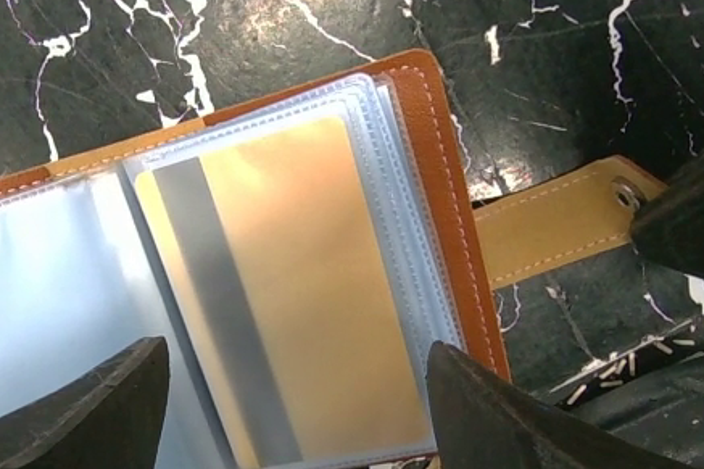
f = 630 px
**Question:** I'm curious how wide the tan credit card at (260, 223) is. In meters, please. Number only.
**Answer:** 0.053

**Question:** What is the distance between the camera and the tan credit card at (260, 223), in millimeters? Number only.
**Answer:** 152

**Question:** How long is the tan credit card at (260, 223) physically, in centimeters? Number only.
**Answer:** 8.5

